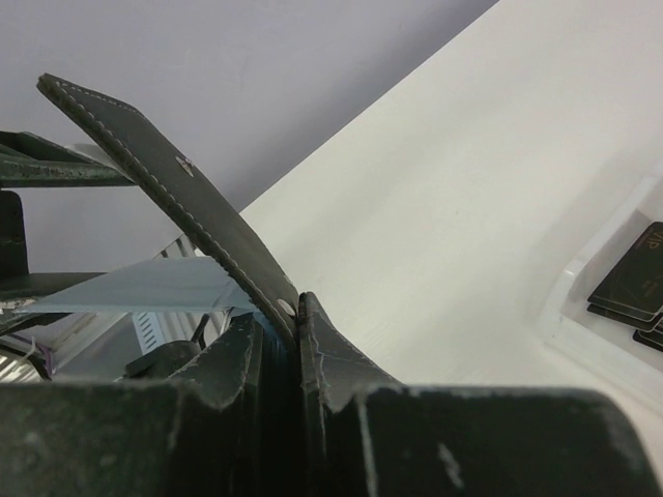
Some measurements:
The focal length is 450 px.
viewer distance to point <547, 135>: 51.7cm
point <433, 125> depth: 58.7cm
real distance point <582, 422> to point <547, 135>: 54.7cm
